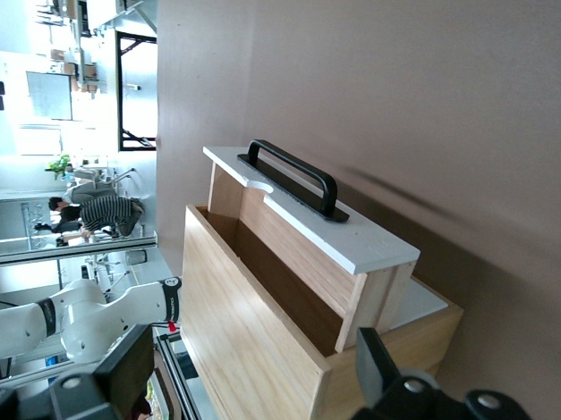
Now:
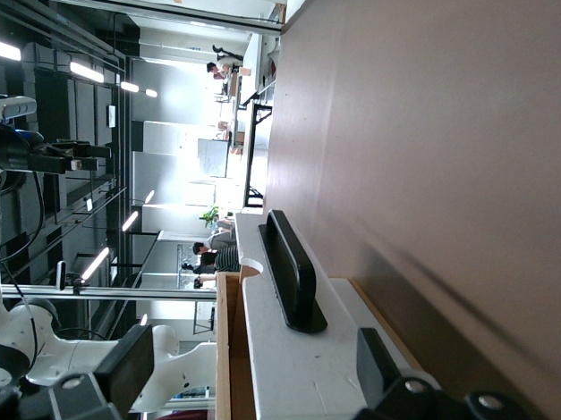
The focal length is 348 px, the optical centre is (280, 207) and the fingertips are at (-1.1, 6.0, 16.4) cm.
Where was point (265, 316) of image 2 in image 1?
[305, 216]
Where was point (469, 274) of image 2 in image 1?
[411, 175]
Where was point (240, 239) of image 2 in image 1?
[232, 168]
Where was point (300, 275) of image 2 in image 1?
[326, 183]
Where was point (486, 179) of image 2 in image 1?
[422, 107]
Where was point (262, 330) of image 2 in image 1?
[312, 224]
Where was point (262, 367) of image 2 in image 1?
[333, 242]
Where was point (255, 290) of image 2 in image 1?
[282, 201]
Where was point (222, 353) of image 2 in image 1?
[237, 262]
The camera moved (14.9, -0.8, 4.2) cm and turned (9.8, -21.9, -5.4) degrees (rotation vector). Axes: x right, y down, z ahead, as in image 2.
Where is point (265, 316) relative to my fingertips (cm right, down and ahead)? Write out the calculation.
In image 1: (305, 216)
Lens distortion: small
Without the rotation = (305, 216) rotated by (-9.8, 21.9, 5.4) degrees = (448, 291)
Parallax in x = 448 - 265 = 183 px
Pixels from centre = 448 - 280 = 168 px
Depth = (focal length * move right - pixels from centre * move ahead) / parallax = (348 * 14.9 - 168 * 4.2) / 183 = (5185.2 - 705.6) / 183 = 4479.6 / 183 = 24.5 cm
Right of the camera = (x - centre x) * depth / focal length = (265 - 280) * 24.5 / 348 = -1.1 cm
Down from the camera = (y - centre y) * depth / focal length = (316 - 207) * 24.5 / 348 = 7.7 cm
From the fingertips = (right, down, depth) - fingertips = (-1.1, 7.7, 24.5) - (-1.1, 6.0, 16.4) = (0.0, 1.7, 8.1) cm
If I closed now, would that point be between the fingertips? no
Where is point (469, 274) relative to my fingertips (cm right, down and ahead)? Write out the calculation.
In image 1: (411, 175)
Lens distortion: small
Without the rotation = (411, 175) rotated by (-9.8, 21.9, 5.4) degrees = (600, 258)
Parallax in x = 600 - 469 = 131 px
Pixels from centre = 600 - 280 = 320 px
Depth = (focal length * move right - pixels from centre * move ahead) / parallax = (348 * 14.9 - 320 * 4.2) / 131 = (5185.2 - 1344) / 131 = 3841.2 / 131 = 29.3 cm
Right of the camera = (x - centre x) * depth / focal length = (469 - 280) * 29.3 / 348 = 15.9 cm
Down from the camera = (y - centre y) * depth / focal length = (274 - 207) * 29.3 / 348 = 5.6 cm
From the fingertips = (right, down, depth) - fingertips = (15.9, 5.6, 29.3) - (-1.1, 6.0, 16.4) = (17.0, -0.4, 12.9) cm
If I closed now, would that point be between the fingertips? no
